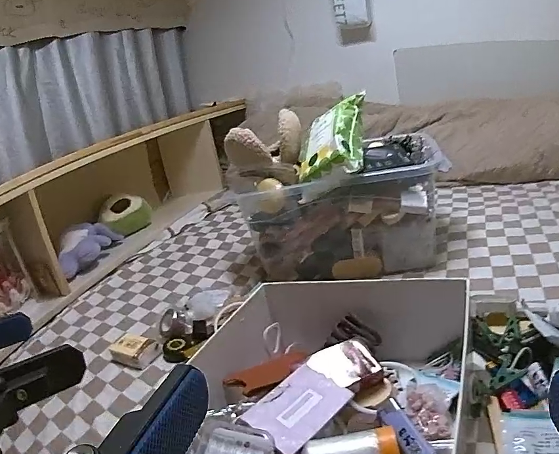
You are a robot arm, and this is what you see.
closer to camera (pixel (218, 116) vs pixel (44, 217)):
Pixel (44, 217)
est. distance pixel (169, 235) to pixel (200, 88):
84 cm
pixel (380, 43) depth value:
130 cm
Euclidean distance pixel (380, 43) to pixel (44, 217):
121 cm
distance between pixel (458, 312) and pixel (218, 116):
118 cm
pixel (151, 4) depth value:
141 cm
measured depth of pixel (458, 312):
42 cm
